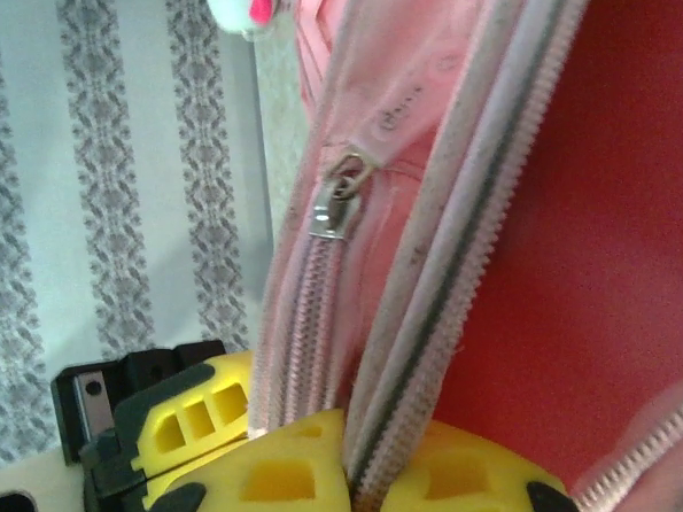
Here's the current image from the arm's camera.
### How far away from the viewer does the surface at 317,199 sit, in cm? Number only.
9.1

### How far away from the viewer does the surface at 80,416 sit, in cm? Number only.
17.4

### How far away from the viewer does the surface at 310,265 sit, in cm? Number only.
8.8

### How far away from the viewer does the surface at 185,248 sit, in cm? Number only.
66.0

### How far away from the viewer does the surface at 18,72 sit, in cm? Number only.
56.3

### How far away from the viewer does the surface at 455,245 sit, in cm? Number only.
6.6

